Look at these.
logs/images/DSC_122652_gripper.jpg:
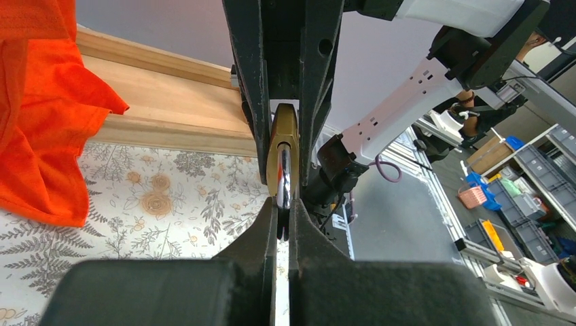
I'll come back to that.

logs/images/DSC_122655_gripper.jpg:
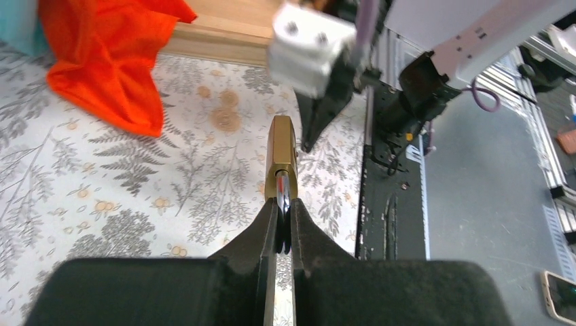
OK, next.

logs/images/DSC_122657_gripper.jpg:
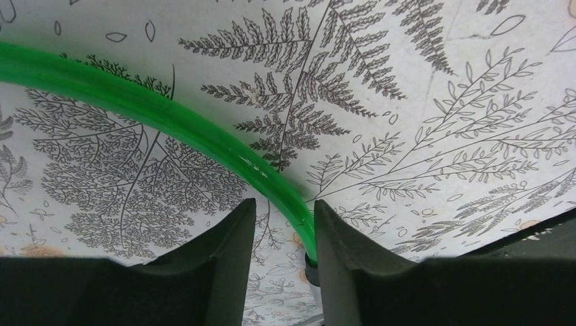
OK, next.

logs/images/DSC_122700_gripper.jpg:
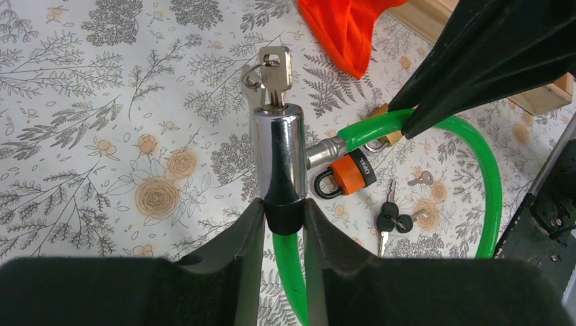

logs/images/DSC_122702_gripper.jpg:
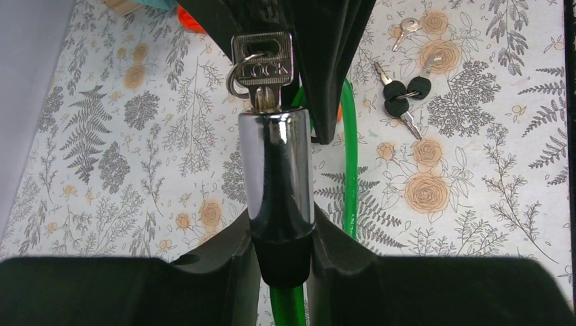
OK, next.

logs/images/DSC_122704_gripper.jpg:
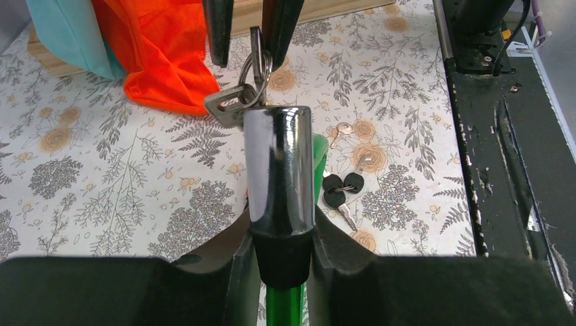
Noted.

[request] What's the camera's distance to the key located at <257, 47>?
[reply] The key located at <257, 47> sits about 4 in away.
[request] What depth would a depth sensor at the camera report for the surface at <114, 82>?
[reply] Close to 17 in.
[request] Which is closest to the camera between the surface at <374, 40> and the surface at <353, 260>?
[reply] The surface at <353, 260>, I think.
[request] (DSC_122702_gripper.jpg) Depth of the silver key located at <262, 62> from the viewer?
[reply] 3 in.
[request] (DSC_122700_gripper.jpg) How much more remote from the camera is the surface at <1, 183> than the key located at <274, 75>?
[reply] Looks like 5 in.
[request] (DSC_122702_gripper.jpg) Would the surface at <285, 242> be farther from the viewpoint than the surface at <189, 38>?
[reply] no
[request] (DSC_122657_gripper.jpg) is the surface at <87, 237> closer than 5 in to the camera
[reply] no
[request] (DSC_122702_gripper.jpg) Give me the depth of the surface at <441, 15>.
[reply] Somewhere near 13 in.
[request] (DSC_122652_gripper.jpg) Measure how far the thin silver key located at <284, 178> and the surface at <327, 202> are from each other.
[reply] Around 18 in, point to point.
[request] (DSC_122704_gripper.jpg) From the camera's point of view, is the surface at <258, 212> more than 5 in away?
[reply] no
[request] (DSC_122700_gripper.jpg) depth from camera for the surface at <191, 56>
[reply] I'd estimate 13 in.
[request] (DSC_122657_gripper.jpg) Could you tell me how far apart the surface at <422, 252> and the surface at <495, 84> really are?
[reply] Roughly 5 in.
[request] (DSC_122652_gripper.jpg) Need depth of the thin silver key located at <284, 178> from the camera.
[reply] Somewhere near 6 in.
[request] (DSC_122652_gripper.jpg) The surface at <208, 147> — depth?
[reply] Roughly 21 in from the viewpoint.
